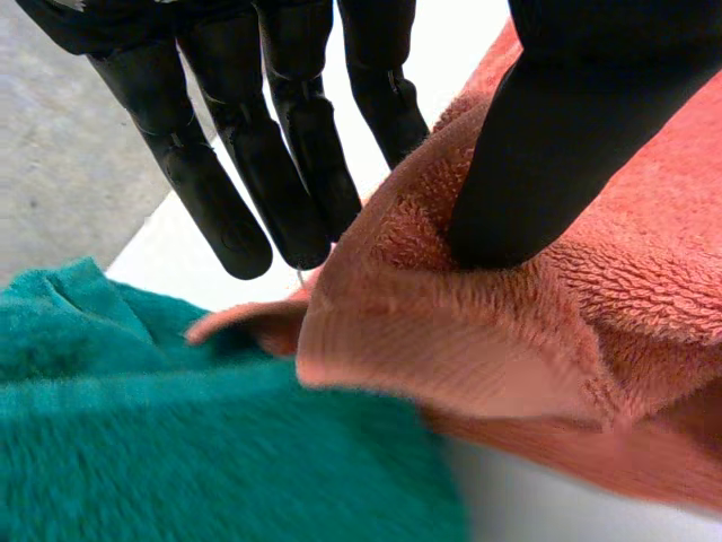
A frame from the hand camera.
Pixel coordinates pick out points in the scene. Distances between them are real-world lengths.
spatial distance point (337, 52) to point (51, 255)	388 mm
estimated 3D distance, point (140, 213) to point (53, 101)	143 mm
distant one of point (31, 200), point (148, 190)	point (148, 190)
camera depth of point (337, 52)	486 mm
